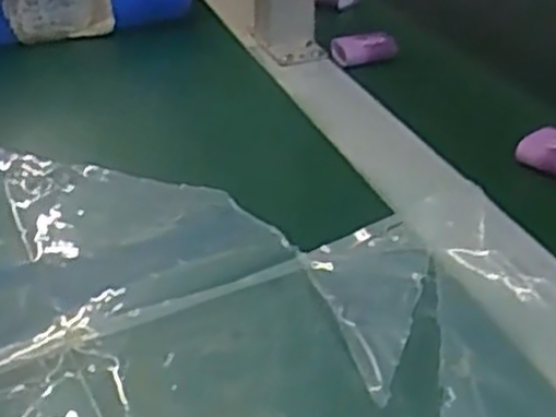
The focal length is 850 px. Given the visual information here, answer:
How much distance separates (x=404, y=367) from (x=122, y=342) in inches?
4.73

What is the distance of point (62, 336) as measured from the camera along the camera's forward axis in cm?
35.3

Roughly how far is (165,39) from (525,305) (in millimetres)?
444

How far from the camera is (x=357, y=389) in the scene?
0.335m

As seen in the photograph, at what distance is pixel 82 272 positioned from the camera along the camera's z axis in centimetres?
40.2

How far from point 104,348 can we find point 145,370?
0.022 metres

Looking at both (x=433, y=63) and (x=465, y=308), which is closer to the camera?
(x=465, y=308)

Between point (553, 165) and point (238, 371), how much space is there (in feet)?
0.788

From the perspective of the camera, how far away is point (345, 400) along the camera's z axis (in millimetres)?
332

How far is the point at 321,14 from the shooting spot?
756 mm

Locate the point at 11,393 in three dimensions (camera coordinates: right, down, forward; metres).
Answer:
(-0.109, 0.075, 0.339)

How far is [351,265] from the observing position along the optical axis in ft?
1.265

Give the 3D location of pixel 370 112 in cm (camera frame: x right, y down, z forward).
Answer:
(6.1, -6.3, 55.8)

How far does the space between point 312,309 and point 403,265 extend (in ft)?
0.149

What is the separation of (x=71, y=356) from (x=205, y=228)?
0.336ft

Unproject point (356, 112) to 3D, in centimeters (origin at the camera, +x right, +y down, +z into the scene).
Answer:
(5.2, -6.3, 56.5)

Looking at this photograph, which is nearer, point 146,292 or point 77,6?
point 146,292

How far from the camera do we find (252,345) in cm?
36.2

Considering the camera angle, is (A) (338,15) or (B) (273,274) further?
(A) (338,15)

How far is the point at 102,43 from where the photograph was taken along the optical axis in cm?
71.3

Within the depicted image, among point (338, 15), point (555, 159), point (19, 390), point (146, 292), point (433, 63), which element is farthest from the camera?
point (338, 15)

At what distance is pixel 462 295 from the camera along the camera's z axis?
14.34 inches

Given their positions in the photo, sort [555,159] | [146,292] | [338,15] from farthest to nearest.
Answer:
[338,15], [555,159], [146,292]
